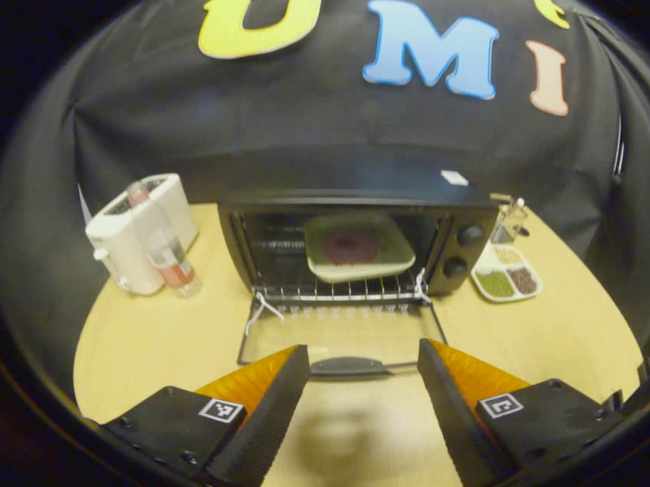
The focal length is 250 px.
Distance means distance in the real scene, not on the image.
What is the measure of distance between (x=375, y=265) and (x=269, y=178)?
21.2 cm

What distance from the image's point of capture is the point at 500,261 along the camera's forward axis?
0.424 m

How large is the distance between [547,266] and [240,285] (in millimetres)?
680

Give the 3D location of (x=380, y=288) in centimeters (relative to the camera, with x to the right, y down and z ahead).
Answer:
(8.8, 8.3, 37.9)

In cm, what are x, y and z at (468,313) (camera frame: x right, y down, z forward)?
(23.8, 13.8, 34.9)

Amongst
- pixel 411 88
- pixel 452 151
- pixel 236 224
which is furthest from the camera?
pixel 452 151

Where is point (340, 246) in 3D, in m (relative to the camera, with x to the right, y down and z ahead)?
(0.026, 0.006, 0.402)

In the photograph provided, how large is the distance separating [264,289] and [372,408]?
0.258m

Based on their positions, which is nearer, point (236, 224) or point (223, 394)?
point (223, 394)

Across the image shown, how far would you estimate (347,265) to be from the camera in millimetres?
368

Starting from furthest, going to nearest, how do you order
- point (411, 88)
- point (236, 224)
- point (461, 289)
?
point (411, 88)
point (461, 289)
point (236, 224)

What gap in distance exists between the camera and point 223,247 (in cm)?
52.2

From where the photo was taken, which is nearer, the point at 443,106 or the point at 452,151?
the point at 443,106

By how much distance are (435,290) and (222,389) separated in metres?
0.357

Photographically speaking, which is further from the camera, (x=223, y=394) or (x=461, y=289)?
(x=461, y=289)

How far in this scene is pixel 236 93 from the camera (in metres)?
0.453

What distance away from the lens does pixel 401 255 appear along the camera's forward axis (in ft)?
1.230

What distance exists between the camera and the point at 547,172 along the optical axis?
528mm

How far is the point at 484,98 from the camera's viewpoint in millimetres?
426

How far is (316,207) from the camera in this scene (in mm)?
265

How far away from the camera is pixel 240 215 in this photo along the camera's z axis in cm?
29.1

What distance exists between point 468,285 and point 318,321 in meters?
0.283

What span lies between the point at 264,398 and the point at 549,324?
1.610 ft
